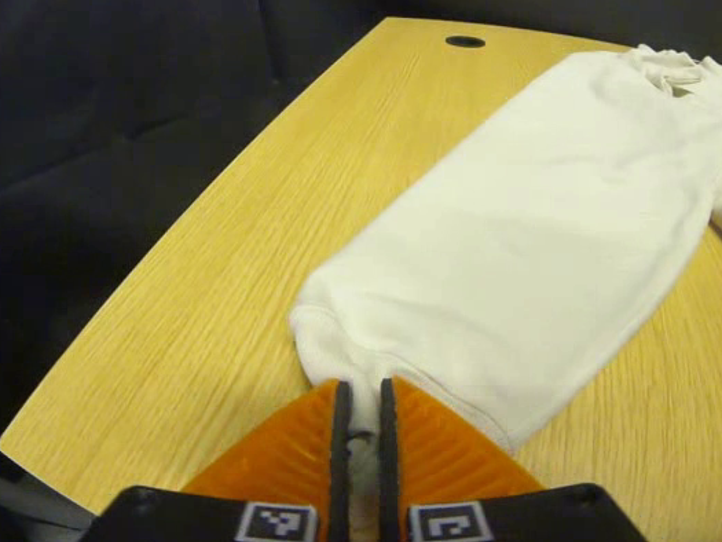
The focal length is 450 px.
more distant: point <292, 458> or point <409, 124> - point <409, 124>
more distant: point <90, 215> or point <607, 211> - point <90, 215>
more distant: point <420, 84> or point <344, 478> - point <420, 84>
